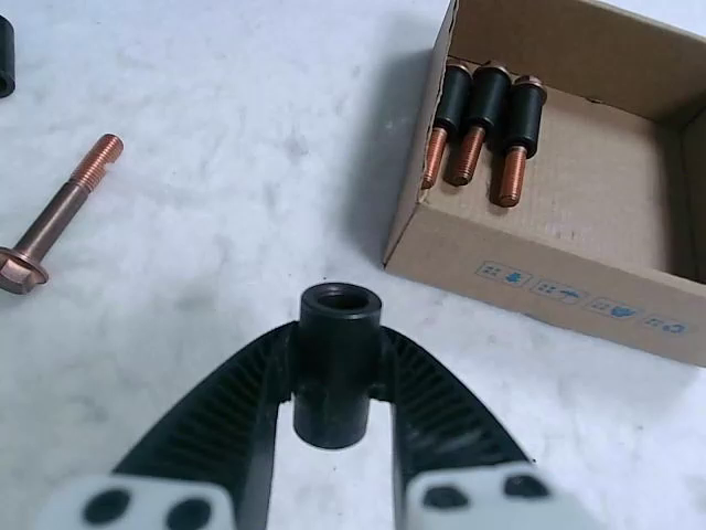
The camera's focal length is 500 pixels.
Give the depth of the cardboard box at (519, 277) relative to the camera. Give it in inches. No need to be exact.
7
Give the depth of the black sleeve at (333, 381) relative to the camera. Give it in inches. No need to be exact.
5
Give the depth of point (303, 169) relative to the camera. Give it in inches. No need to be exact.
9
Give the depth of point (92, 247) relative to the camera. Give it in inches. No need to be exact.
8
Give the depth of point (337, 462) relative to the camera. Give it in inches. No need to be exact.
7
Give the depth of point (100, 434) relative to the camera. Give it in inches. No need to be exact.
6
